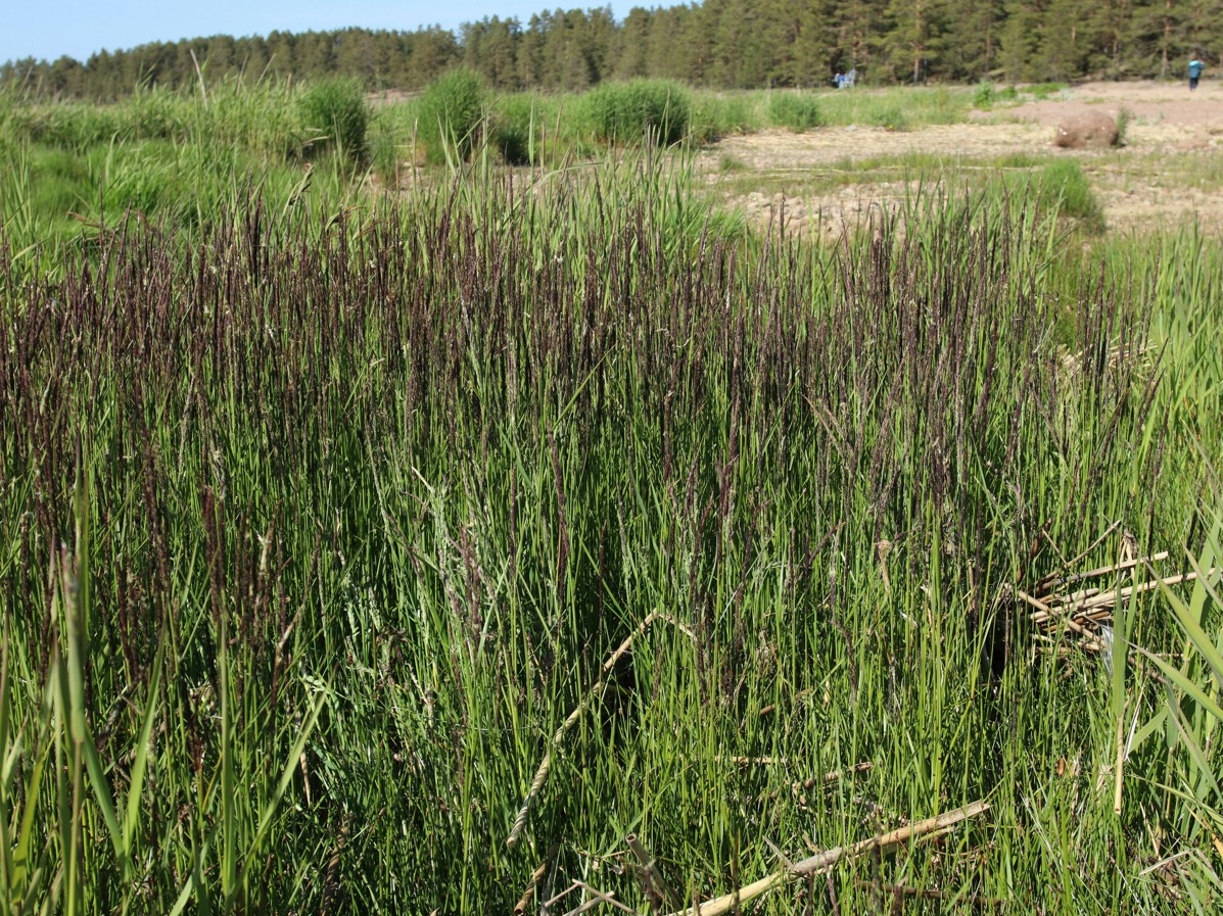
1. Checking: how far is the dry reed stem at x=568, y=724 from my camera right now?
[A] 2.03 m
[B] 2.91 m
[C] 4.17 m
[A] 2.03 m
